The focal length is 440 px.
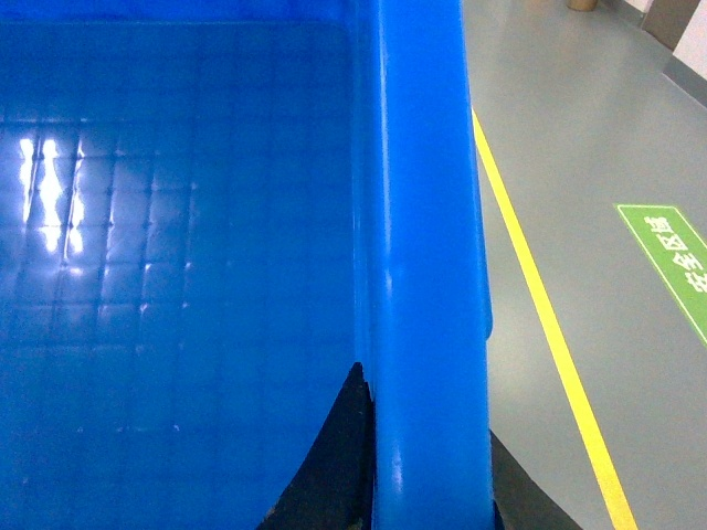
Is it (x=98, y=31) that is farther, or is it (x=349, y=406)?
(x=98, y=31)

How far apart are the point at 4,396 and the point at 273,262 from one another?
14.2 cm

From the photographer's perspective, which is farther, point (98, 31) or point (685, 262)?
point (685, 262)

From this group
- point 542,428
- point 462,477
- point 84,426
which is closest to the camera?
point 462,477

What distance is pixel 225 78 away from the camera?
0.826 ft

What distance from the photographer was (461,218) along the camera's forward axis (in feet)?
0.224

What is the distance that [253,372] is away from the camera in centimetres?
21.7

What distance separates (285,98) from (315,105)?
0.057 feet

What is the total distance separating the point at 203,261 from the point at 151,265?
1.06 inches

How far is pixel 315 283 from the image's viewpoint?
229mm

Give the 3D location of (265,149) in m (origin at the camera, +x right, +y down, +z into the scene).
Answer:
(-0.053, -0.069, 0.244)

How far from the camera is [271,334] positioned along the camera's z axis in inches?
8.72

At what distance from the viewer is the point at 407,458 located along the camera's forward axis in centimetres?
6.3

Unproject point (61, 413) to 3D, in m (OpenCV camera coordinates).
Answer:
(-0.144, 0.067, 0.210)

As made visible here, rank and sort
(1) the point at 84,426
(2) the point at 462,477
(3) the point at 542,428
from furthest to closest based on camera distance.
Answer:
(3) the point at 542,428 → (1) the point at 84,426 → (2) the point at 462,477

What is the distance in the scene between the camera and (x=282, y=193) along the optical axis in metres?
0.239

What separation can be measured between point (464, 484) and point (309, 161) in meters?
0.208

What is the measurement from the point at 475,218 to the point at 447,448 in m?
0.034

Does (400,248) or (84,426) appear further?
(84,426)

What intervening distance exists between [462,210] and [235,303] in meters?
0.177

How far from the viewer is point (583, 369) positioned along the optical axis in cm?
130.6

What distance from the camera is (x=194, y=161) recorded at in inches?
9.52

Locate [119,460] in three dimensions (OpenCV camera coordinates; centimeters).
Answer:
(-11.4, 8.8, 20.6)
